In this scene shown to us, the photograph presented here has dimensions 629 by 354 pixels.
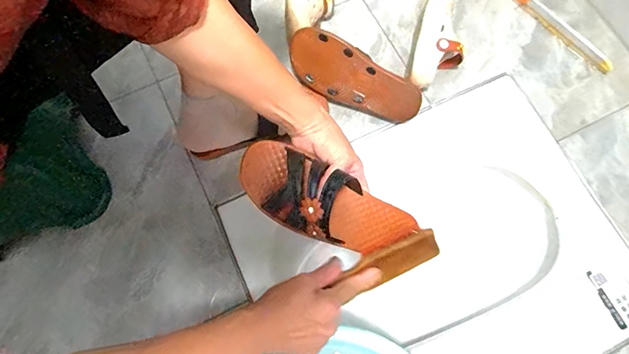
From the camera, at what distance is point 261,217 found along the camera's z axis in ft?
2.08

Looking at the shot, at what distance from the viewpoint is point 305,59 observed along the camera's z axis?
0.62m

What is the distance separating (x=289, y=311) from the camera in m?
0.37

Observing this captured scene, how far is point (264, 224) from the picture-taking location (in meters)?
0.63

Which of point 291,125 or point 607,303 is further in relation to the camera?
point 607,303

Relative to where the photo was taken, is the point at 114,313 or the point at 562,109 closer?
the point at 114,313

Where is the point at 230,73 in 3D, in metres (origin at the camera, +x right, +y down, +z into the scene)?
(-0.082, -0.102, 0.381)

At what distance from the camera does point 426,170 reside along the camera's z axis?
2.223 ft

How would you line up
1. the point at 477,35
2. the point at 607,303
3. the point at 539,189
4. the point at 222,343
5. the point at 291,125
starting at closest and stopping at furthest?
1. the point at 222,343
2. the point at 291,125
3. the point at 607,303
4. the point at 539,189
5. the point at 477,35

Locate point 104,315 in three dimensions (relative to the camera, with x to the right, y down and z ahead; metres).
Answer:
(-0.312, 0.205, 0.575)

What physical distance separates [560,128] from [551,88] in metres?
0.07

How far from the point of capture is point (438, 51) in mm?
618

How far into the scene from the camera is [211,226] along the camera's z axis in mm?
610

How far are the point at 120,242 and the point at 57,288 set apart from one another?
0.11 m

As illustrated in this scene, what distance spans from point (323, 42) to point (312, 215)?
0.32 metres

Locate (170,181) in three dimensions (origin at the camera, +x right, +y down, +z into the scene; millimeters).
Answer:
(-235, 7, 634)

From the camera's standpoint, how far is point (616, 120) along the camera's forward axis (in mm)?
644

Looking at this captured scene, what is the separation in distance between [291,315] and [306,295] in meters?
0.02

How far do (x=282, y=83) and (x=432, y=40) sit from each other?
0.33 metres

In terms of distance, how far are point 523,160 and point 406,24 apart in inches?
12.62

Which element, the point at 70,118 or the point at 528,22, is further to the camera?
the point at 528,22

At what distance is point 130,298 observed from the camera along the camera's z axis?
1.922 feet

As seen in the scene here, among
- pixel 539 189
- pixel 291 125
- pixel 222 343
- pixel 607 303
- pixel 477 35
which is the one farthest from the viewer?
pixel 477 35
